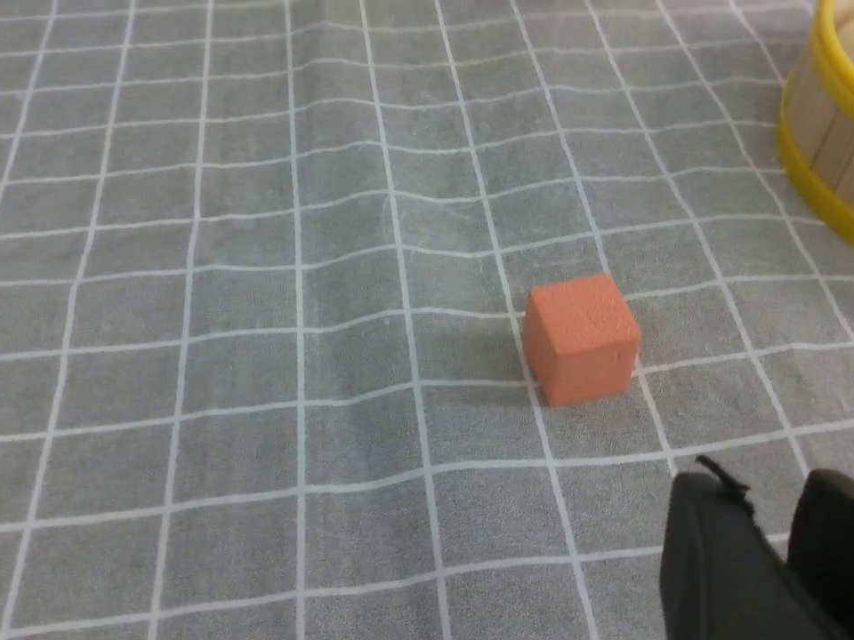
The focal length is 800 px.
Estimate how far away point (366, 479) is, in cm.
30.5
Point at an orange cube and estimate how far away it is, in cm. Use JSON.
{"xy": [582, 330], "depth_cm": 31.0}
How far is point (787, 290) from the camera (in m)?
0.37
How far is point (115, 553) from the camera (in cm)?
28.1
